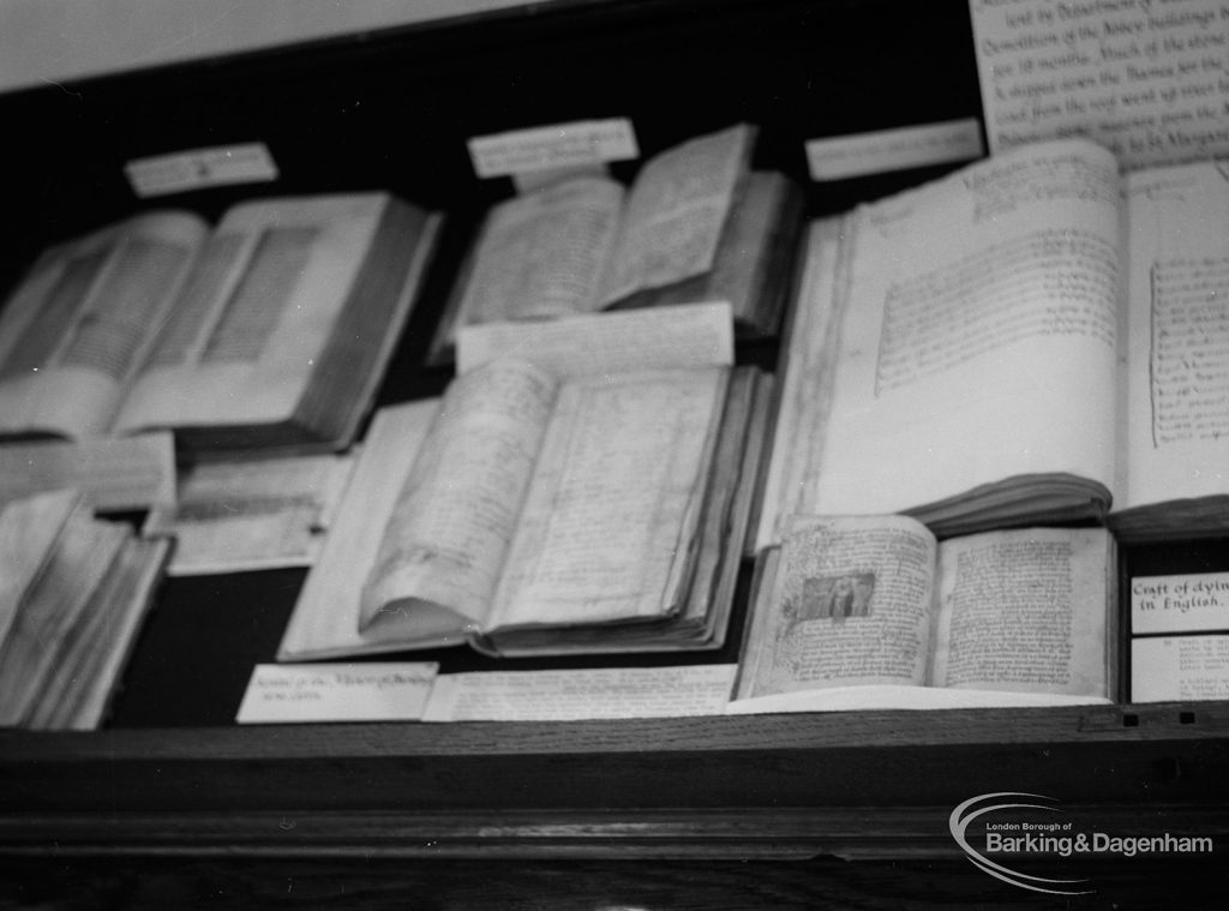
How long is the paper placard seen at (580, 694) please, in centimetres? Don't use digits. -> twenty-two centimetres
Give me the range from the camera to the paper placard seen at (580, 694). (in centimetres) Don't use digits. -> one hundred fifty-seven centimetres
